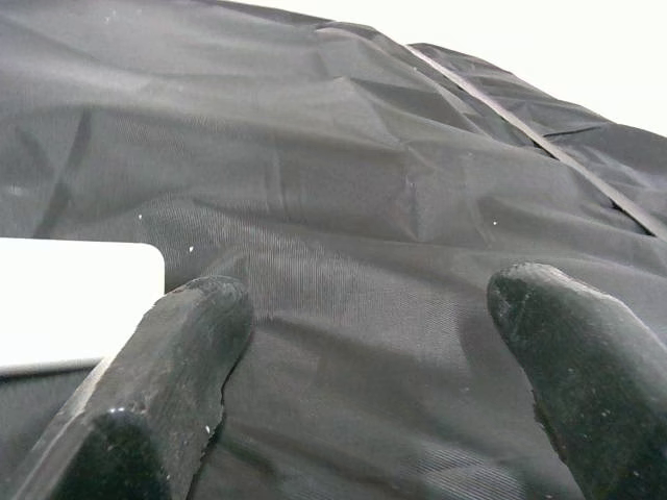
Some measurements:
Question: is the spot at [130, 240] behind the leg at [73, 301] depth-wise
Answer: Yes.

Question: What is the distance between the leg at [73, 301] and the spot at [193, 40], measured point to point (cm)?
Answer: 22.8 cm.

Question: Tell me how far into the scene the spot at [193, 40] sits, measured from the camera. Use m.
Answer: 0.266 m.

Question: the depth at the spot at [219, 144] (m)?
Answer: 0.150 m.

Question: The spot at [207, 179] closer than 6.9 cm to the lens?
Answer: No.

